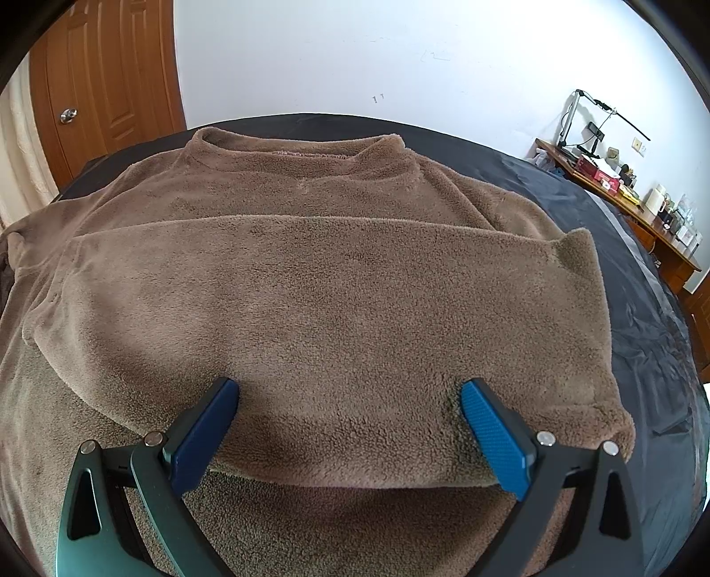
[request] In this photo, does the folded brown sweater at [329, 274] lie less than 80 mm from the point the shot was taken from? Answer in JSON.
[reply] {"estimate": false}
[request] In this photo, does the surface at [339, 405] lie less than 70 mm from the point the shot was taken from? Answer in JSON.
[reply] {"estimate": false}
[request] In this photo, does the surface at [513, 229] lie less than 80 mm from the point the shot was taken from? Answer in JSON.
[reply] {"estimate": false}
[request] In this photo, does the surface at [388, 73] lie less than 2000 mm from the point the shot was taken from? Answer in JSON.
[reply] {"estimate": true}
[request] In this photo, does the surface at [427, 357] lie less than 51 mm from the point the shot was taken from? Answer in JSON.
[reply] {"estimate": false}
